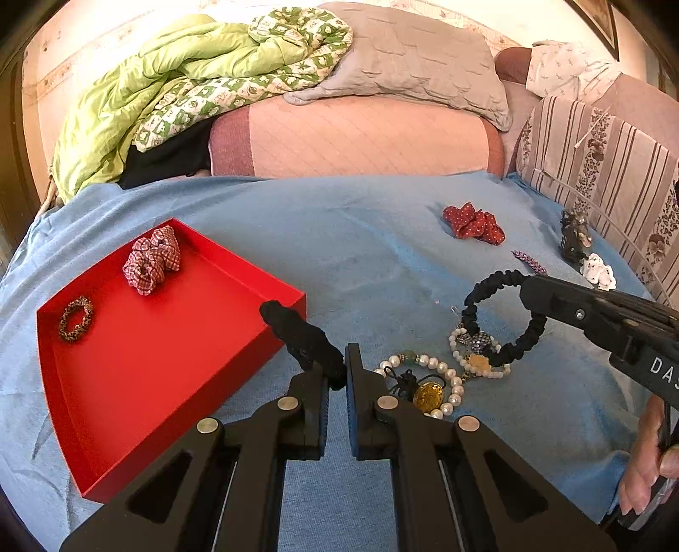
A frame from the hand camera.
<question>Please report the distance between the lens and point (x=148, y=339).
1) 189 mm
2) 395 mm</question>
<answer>1</answer>
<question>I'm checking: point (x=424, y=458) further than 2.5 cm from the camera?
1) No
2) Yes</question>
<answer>2</answer>
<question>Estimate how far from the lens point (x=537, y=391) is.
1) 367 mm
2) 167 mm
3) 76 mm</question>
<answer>2</answer>
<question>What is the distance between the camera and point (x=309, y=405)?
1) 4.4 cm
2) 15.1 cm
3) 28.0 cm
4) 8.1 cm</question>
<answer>4</answer>
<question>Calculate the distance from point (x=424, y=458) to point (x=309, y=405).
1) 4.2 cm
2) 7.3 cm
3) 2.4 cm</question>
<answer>1</answer>
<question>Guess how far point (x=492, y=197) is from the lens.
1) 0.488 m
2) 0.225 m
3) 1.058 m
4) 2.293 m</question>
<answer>1</answer>
